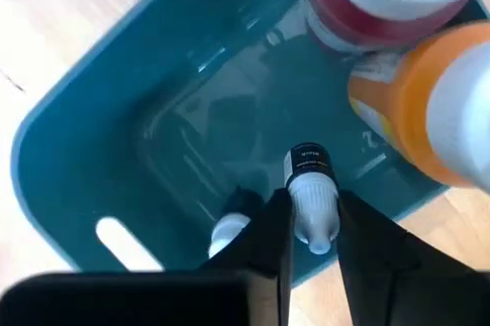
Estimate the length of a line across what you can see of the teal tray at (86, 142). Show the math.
Real size: about 12.6 cm
Edges: (56, 248), (343, 58)
Size in pixels = sqrt((343 - 56)^2 + (248 - 58)^2) = 344 px
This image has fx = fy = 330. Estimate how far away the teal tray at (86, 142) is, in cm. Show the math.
Distance from the camera = focal length * real size / size in pixels = 330 * 12.6 / 344 = 12.1 cm
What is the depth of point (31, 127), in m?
0.094
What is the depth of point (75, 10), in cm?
14.4
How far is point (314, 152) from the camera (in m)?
0.123
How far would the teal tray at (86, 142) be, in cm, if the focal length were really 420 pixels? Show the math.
Distance from the camera = focal length * real size / size in pixels = 420 * 12.6 / 344 = 15.4 cm
